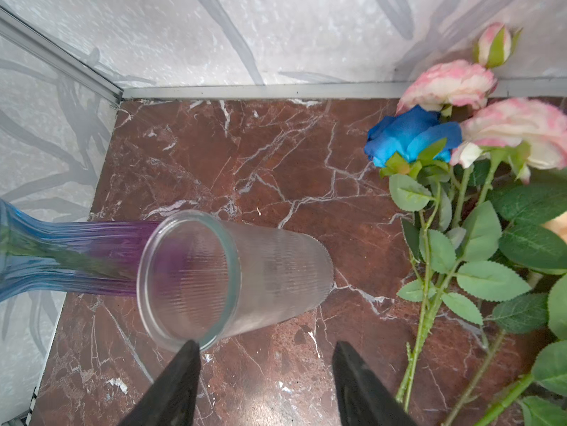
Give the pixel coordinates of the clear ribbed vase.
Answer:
(245, 280)

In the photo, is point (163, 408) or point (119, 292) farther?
point (119, 292)

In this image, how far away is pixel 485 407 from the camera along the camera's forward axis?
22.7 cm

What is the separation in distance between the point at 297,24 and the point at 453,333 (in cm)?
34.3

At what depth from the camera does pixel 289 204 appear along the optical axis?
1.054 feet

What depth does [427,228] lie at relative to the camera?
9.58 inches

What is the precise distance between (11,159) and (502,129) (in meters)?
0.720

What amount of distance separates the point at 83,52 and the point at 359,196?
55.3 cm

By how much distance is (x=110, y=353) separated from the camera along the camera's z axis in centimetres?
39.0

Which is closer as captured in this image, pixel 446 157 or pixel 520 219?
pixel 520 219

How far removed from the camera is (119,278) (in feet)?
0.872

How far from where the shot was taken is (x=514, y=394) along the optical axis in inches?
8.32

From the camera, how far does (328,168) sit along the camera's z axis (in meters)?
0.311

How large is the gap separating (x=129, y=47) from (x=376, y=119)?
1.353ft

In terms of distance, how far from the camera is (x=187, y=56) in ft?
1.235

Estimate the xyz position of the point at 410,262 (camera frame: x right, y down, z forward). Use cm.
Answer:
(13.3, 4.9, 26.4)

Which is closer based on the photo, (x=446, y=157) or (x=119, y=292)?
(x=446, y=157)

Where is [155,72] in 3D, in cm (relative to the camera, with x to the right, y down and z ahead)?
(-24.7, -25.2, 44.0)
